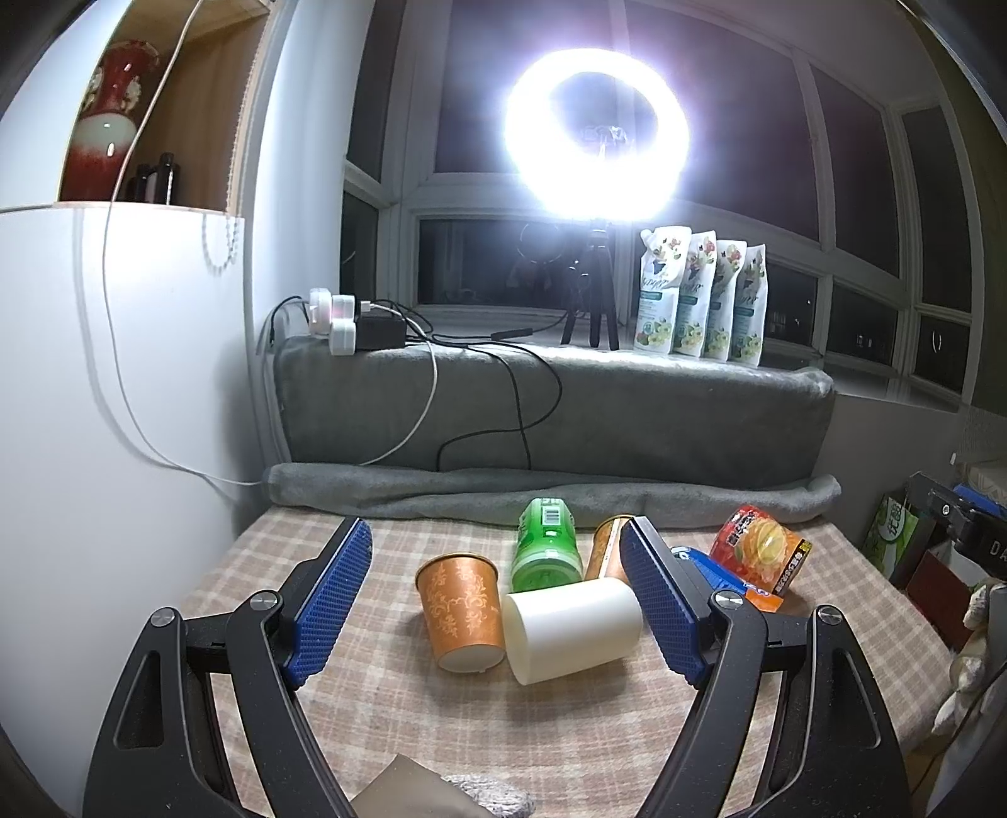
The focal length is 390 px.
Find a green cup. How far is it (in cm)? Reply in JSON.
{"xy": [546, 554], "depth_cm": 31.8}
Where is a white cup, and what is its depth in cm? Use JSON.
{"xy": [573, 621], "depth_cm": 23.9}
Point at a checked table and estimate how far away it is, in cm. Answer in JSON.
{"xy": [567, 743], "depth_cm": 19.5}
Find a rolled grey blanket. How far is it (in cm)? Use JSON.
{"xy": [610, 497], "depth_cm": 44.9}
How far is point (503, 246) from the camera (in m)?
1.155
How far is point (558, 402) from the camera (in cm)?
45.6
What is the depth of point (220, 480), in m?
0.412
